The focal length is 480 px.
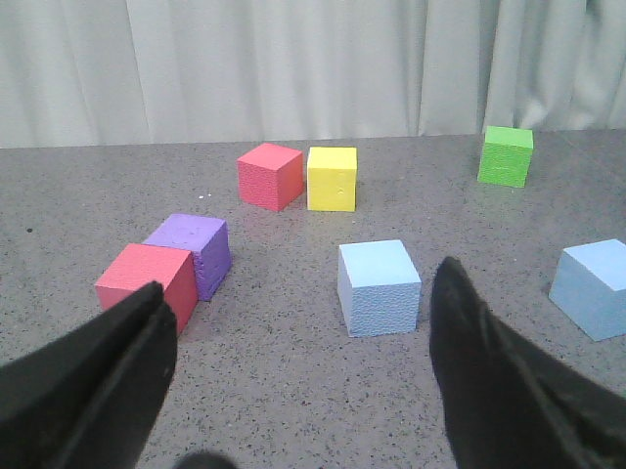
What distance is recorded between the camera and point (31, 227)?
1.909 ft

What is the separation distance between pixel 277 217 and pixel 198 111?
278 millimetres

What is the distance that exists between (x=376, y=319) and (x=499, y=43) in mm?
526

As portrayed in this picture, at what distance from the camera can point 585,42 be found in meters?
0.763

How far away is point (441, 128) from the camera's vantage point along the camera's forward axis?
80.6 cm

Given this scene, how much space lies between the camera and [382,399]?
0.371 metres

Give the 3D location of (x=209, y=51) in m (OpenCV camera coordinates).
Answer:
(-0.156, -0.242, 0.721)

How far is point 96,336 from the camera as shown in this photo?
81mm

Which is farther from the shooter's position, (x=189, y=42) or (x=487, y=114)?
(x=487, y=114)

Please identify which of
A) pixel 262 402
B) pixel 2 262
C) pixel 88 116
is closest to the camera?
pixel 262 402

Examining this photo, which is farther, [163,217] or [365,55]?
[365,55]

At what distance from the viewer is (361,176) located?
685 millimetres

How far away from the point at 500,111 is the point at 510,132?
0.480 feet

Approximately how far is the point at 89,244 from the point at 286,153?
0.834 feet

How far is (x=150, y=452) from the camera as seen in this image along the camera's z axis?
336mm

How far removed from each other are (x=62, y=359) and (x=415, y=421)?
0.330 m

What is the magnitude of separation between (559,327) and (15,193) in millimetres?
671

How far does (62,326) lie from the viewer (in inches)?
17.33

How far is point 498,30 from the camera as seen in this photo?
72.6 centimetres

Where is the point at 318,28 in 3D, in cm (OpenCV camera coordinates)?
(0.7, -27.3, 71.5)

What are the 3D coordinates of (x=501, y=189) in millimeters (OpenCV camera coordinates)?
(253, -32, 651)

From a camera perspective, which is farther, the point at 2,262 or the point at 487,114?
the point at 487,114

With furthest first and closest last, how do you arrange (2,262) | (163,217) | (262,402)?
(163,217) > (2,262) > (262,402)
